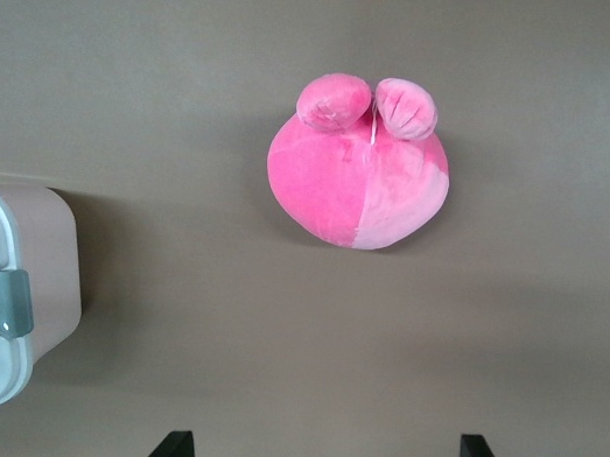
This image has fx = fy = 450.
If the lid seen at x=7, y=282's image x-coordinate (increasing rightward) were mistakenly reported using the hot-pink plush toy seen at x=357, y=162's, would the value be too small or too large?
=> too large
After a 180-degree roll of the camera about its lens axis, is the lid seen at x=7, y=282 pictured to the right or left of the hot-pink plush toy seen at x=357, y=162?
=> right
